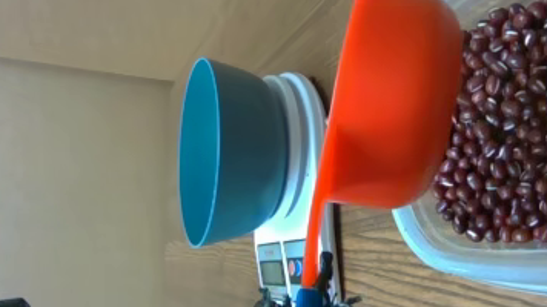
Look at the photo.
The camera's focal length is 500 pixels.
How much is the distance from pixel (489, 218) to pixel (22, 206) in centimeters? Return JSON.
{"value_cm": 109.4}

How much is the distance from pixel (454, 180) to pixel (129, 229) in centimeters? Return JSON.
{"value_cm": 107.7}

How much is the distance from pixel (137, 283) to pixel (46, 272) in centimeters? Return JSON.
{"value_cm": 19.1}

